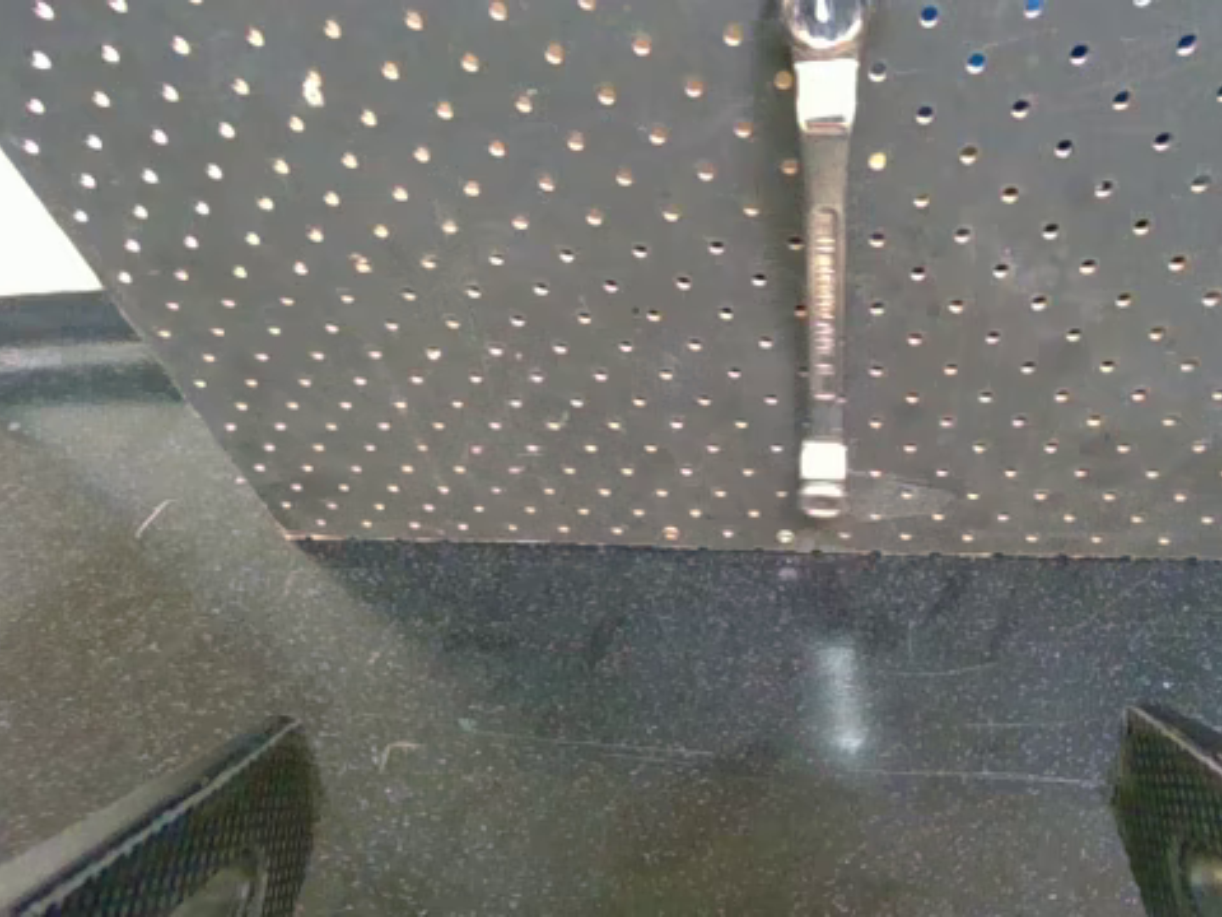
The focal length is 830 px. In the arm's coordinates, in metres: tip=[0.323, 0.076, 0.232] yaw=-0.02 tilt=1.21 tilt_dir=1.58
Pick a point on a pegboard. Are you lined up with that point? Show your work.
Pegboard: pixel (411, 255)
Going straight down, the gripper lands: below the picture
Gap right in the picture ~ -0.121 m
Gap up in the picture ~ 0.209 m
Picture right, in the arm's axes = (cos(yaw), sin(yaw)) = (cos(-0.02), sin(-0.02)) = (1.000, -0.020)
Picture up, in the arm's axes = (-sin(yaw), cos(yaw)) = (0.020, 1.000)
Move = gap right * picture right + gap up * picture up = -0.121 * (1.000, -0.020) + 0.209 * (0.020, 1.000) = (-0.117, 0.211) m
Goal = tip + move = (0.323, 0.076) + (-0.117, 0.211) = (0.206, 0.287) m
Length of the move = sqrt((-0.117)**2 + 0.211**2) = 0.241 m
Lined up (within 0.02 m)? 0.241 >= 0.02, so no
